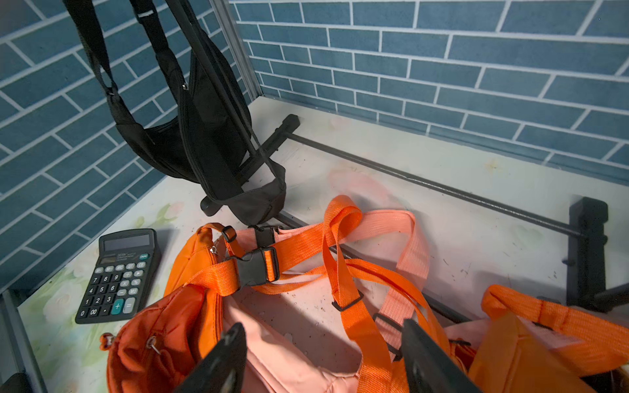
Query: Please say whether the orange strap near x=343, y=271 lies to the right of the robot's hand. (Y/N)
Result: Y.
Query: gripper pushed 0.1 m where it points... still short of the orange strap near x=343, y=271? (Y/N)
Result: Y.
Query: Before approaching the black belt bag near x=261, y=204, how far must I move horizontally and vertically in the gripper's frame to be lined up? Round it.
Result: Shift 8 cm left and 5 cm down.
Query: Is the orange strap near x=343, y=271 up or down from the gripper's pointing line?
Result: The gripper should go down.
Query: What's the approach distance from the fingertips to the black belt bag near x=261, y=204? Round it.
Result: Roughly 20 cm.
